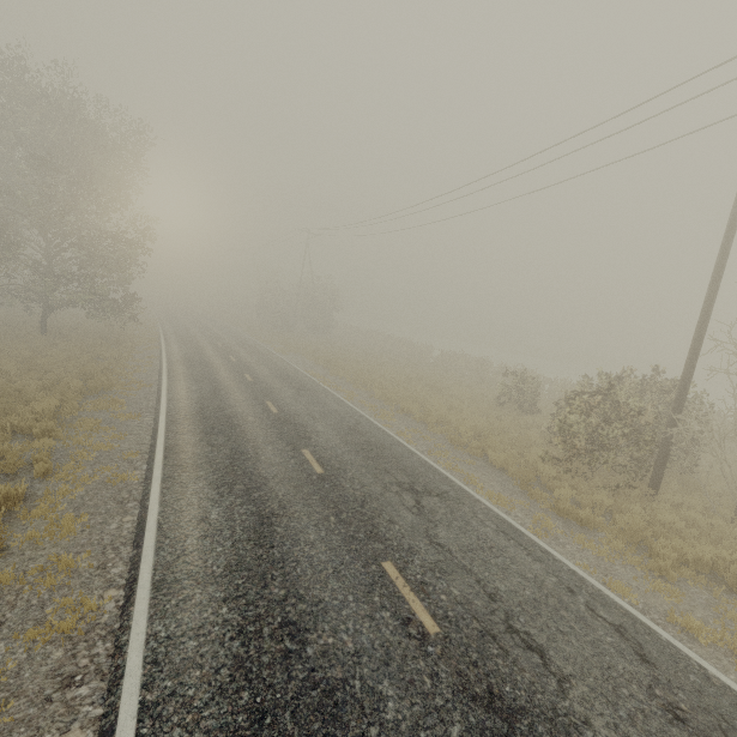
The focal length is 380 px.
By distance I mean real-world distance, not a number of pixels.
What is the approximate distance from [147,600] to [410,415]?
41.8 ft

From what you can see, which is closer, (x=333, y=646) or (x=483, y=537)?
(x=333, y=646)

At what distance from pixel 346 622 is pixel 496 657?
202 cm

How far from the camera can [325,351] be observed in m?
31.7

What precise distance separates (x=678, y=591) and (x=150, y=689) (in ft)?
28.7

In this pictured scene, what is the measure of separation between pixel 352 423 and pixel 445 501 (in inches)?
222

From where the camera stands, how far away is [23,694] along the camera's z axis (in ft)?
13.7

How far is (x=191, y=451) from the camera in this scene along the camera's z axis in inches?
400

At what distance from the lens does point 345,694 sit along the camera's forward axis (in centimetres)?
432

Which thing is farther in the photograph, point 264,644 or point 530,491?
point 530,491

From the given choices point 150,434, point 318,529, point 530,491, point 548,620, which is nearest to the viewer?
point 548,620

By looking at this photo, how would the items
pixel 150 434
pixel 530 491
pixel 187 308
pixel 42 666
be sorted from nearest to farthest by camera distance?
1. pixel 42 666
2. pixel 530 491
3. pixel 150 434
4. pixel 187 308

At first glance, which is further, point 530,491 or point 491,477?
point 491,477

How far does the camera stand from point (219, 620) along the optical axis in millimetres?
5145

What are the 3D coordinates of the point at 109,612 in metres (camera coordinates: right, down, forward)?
(-3.52, 3.34, 5.27)

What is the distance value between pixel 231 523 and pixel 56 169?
1997 cm

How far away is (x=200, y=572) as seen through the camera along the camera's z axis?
235 inches

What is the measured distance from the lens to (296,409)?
48.6ft

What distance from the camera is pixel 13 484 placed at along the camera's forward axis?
8.04 meters

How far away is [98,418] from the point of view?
12114 mm

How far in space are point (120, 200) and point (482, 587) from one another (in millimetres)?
25276

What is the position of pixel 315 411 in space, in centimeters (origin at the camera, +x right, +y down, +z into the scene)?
(-203, 169, 1486)
